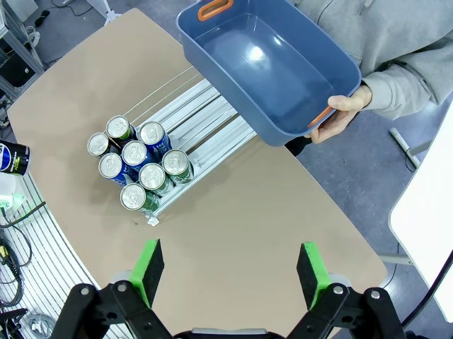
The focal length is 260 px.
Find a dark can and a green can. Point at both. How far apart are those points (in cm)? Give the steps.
Dark can: at (15, 155), depth ~ 29.4 cm
Green can: at (177, 164), depth ~ 47.9 cm
Difference across the image ~ 23.1 cm
Depth difference = 47.9 - 29.4 = 18.5 cm
Total distance = sqrt(difference across the image**2 + depth difference**2) = sqrt(23.1**2 + 18.5**2) = 29.6 cm
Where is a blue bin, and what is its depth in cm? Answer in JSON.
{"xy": [265, 56], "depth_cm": 45.5}
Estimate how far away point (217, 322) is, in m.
0.548
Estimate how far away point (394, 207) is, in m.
0.636
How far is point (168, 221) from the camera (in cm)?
59.3
